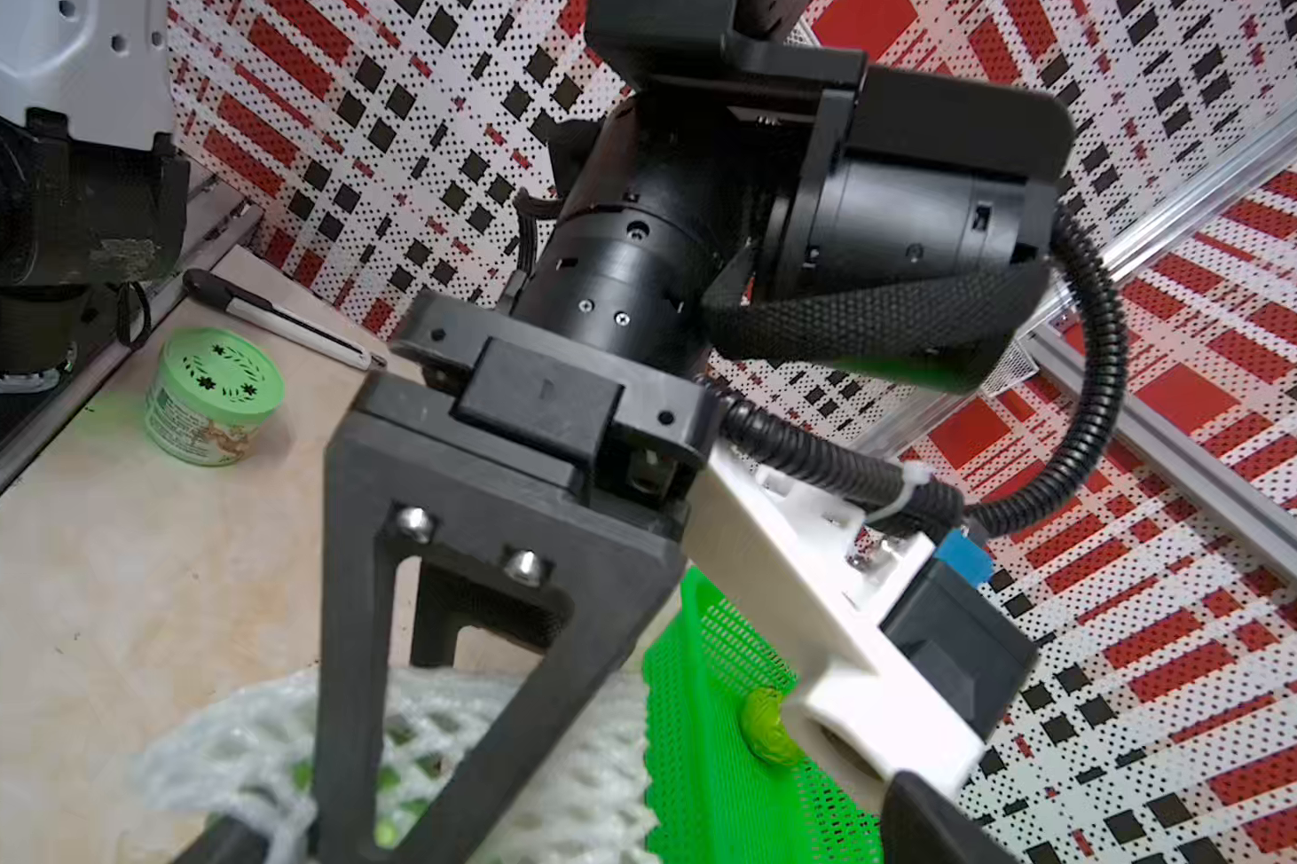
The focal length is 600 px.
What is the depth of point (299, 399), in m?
0.472
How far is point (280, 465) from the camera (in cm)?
42.3
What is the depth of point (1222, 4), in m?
0.539
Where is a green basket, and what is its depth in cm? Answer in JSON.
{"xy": [762, 843], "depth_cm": 53.5}
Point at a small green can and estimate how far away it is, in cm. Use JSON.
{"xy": [218, 388], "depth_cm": 35.9}
